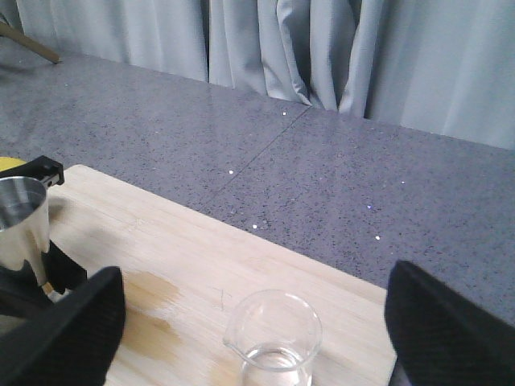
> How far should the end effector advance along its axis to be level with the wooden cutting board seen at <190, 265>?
About 0.185 meters.
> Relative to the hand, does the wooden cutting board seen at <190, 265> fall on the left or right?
Left.
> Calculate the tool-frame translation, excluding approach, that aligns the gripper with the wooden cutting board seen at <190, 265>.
0.056 meters left, 0.107 meters down.
